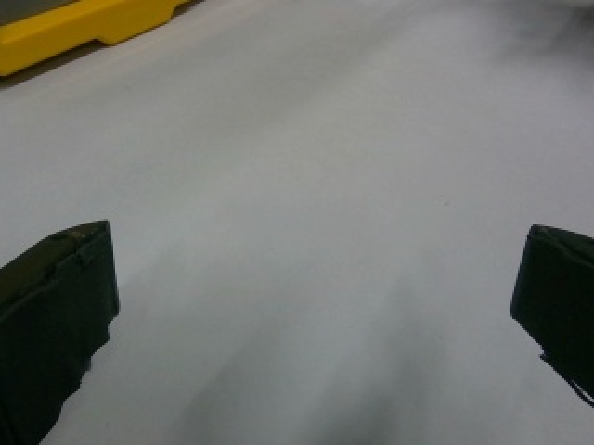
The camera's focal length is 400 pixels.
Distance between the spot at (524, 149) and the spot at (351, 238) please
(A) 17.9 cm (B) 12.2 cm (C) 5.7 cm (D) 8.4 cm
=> B
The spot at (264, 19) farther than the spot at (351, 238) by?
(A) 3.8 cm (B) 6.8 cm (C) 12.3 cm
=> C
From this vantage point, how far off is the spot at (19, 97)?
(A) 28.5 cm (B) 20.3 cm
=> B
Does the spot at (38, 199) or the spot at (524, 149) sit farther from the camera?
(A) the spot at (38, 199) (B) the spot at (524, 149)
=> B
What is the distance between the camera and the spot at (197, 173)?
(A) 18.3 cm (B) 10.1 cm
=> A
